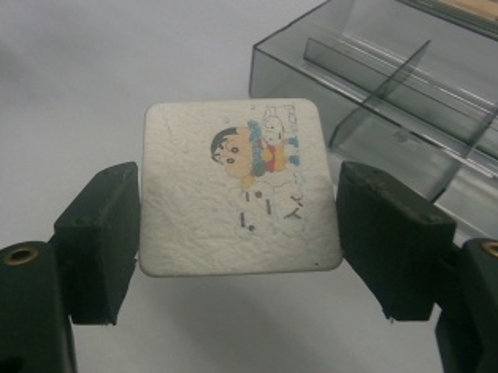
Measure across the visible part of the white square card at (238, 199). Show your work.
True size: about 5.0 cm
Edge pixels: (234, 100), (241, 273)
Apparent size = sqrt((241 - 234)^2 + (273 - 100)^2) = 173 px
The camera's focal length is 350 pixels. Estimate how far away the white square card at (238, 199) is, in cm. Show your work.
Distance = focal length * true size / apparent size = 350 * 5.0 / 173 = 10.1 cm
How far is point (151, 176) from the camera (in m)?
0.095
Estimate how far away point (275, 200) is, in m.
0.093
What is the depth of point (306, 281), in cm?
15.8
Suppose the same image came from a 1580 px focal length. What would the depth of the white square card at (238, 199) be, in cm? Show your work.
Distance = focal length * true size / apparent size = 1580 * 5.0 / 173 = 45.7 cm
